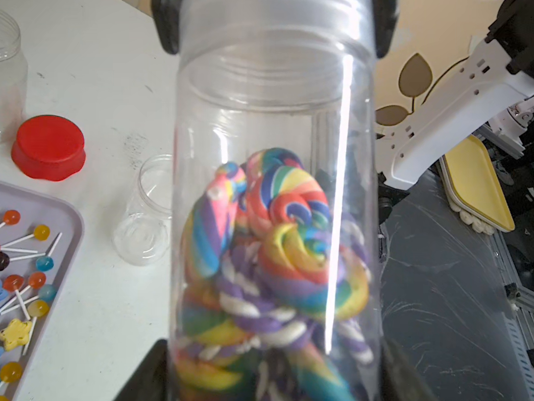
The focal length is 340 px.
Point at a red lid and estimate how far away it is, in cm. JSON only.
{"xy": [49, 143], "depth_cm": 38.3}
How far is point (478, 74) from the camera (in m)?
0.374
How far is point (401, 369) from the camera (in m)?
0.079
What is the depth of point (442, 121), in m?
0.406
